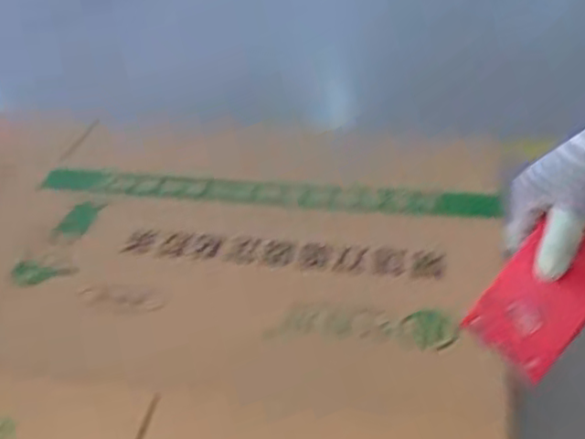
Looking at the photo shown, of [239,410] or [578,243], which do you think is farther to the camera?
[239,410]

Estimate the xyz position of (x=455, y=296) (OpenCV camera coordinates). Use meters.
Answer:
(0.275, 0.130, 1.135)

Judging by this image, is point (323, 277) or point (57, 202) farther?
point (57, 202)

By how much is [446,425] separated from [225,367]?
12.95 inches

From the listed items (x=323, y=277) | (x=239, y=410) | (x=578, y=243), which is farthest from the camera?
(x=323, y=277)

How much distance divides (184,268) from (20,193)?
412mm

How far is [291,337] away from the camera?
1094 millimetres

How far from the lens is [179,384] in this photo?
922 millimetres

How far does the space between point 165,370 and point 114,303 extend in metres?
0.298

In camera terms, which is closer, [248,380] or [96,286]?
[248,380]

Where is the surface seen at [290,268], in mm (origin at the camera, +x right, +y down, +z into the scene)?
(-4, 89, 1235)

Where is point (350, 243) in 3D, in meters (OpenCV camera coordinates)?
(0.109, 0.046, 1.268)

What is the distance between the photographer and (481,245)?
3.940 ft

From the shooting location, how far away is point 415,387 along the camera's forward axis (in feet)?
3.263

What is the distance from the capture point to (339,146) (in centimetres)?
163.7

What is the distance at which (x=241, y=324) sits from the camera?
111.1 centimetres

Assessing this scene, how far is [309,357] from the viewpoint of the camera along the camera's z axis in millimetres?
1063

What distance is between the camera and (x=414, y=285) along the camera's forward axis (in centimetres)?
118.5

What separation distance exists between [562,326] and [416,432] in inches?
18.84

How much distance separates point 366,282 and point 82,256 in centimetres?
54.6

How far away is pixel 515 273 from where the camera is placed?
538mm

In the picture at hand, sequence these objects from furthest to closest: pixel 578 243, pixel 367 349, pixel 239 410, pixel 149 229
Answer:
pixel 149 229
pixel 367 349
pixel 239 410
pixel 578 243

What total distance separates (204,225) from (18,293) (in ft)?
1.177
